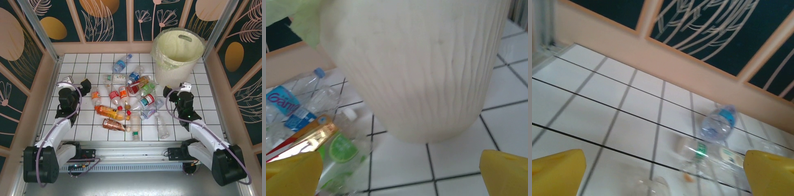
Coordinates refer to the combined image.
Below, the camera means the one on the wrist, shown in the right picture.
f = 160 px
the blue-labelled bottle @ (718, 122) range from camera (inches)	14.8
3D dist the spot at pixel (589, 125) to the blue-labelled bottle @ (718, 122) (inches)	11.0
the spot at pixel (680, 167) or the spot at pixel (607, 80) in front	spot at pixel (680, 167)
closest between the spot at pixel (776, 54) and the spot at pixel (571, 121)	spot at pixel (571, 121)
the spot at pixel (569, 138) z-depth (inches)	11.0
